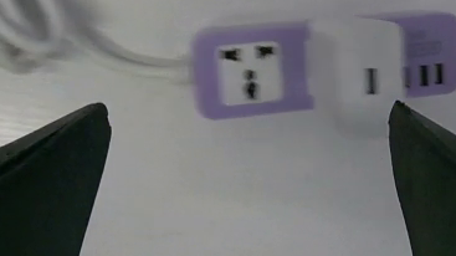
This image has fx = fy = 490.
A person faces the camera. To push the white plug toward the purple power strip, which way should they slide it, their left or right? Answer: left
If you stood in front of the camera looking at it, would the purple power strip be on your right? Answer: no
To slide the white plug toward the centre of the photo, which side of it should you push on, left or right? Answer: right
